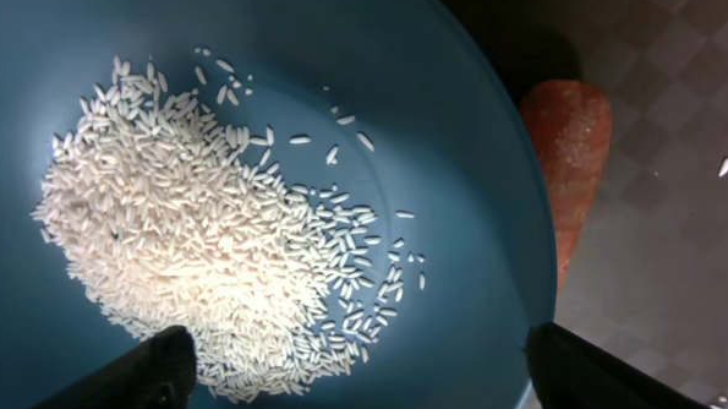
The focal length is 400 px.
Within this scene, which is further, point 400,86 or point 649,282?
point 649,282

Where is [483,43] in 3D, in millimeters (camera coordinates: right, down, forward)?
(36, -49, 121)

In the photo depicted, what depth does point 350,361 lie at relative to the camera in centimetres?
16.2

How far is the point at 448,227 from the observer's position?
129mm

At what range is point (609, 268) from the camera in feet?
0.46

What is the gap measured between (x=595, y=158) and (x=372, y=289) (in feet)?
0.28

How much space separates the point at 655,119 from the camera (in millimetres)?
123

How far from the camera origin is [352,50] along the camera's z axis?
0.11 meters

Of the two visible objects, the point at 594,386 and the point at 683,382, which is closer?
the point at 594,386

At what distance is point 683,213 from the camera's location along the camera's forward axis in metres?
0.13

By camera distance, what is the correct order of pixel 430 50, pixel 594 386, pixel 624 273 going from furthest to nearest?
1. pixel 624 273
2. pixel 430 50
3. pixel 594 386

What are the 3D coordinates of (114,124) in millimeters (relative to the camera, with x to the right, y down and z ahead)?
(-88, -28, 137)

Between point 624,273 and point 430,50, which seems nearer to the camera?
point 430,50

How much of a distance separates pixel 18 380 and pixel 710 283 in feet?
0.84

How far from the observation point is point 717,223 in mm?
131

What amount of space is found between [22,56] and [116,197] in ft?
0.17

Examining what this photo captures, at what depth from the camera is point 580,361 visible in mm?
75

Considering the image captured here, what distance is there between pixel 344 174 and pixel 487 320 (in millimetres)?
66

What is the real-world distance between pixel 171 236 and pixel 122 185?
2.5 cm

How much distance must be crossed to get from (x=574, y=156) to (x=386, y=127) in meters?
0.05

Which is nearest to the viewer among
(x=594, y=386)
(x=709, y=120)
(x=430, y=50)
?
(x=594, y=386)

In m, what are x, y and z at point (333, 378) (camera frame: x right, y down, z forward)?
(-0.013, 0.073, 0.166)

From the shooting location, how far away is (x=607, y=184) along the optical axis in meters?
0.13
